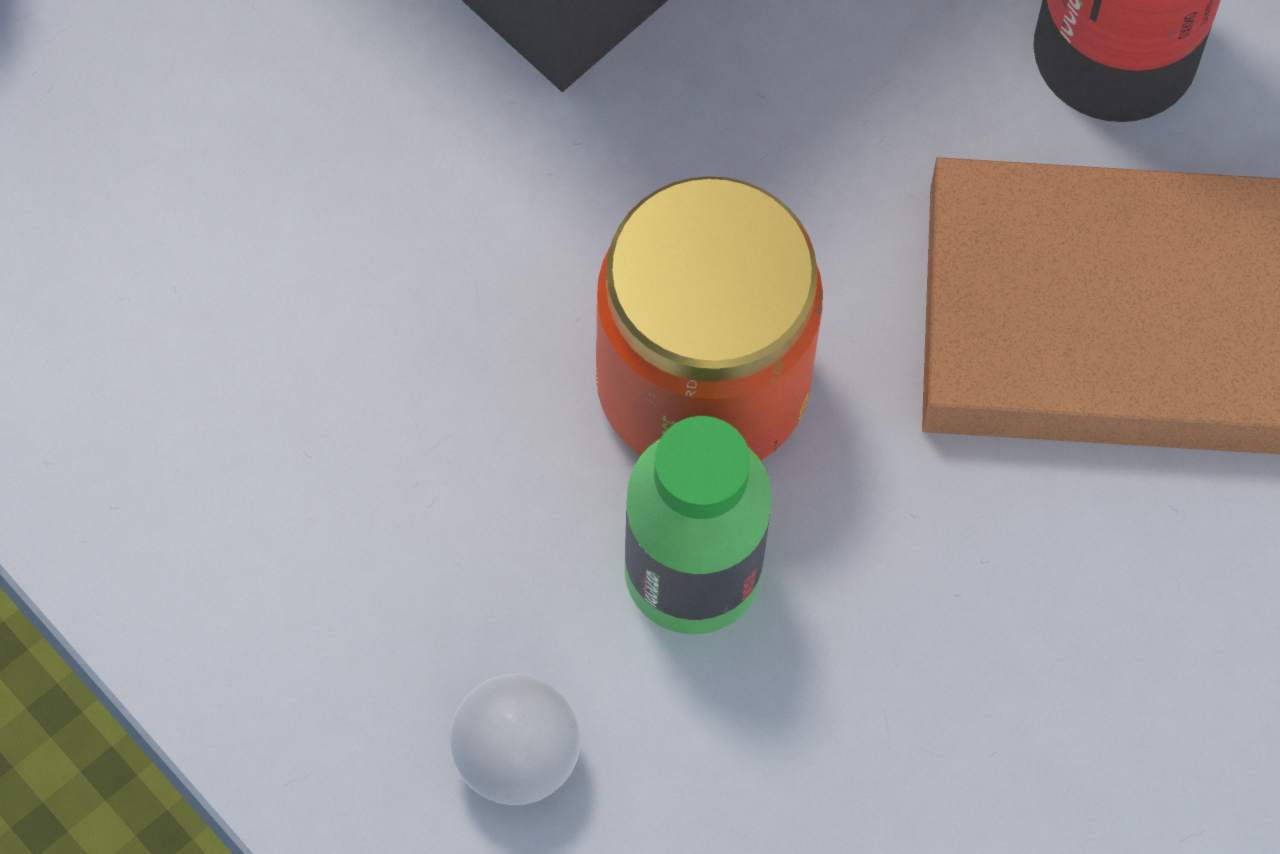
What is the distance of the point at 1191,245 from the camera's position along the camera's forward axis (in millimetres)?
1295

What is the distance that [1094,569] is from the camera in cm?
127.7

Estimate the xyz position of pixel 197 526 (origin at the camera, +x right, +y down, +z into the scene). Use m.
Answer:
(-0.151, 0.034, 1.278)

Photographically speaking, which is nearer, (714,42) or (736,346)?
(736,346)

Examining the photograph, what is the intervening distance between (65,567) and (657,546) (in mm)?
212

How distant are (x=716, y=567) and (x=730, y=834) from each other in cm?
9.6

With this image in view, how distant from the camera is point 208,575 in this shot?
1.27 metres

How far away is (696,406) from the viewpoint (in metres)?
1.23

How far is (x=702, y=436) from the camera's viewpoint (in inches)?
46.62

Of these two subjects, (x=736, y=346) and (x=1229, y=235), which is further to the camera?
(x=1229, y=235)

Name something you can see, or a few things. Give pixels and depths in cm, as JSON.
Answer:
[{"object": "ball", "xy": [514, 739], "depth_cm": 120.7}]

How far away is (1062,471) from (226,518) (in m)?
0.29

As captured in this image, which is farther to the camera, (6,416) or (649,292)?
(6,416)

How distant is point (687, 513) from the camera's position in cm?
118.5

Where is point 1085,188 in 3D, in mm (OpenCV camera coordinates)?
(155, -83, 1303)

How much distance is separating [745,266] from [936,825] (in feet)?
0.65

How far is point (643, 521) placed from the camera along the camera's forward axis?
1.20 meters

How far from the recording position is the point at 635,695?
49.51 inches
